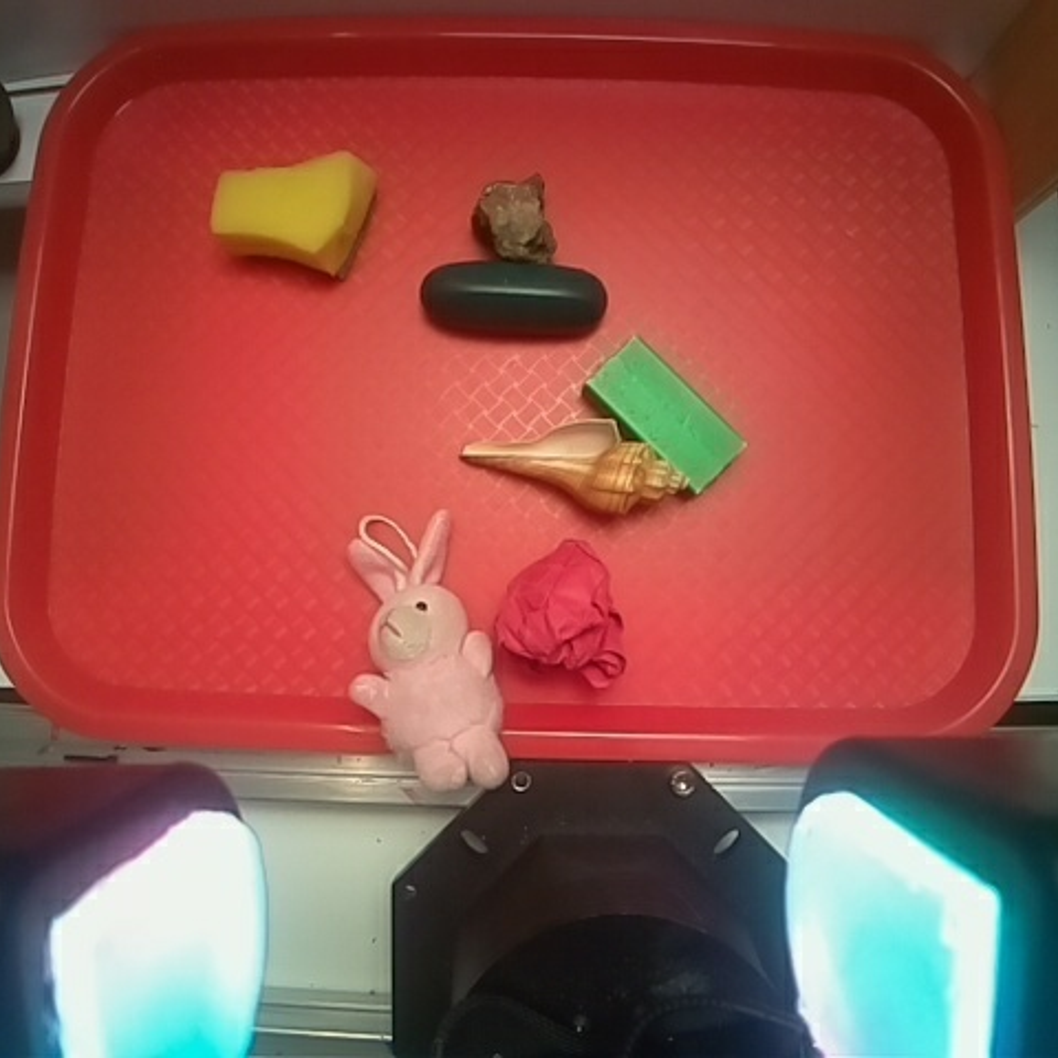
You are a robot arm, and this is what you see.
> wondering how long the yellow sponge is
approximately 6.0 cm
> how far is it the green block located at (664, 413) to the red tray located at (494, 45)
approximately 17.6 cm
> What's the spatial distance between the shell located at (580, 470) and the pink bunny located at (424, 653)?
approximately 8.8 cm
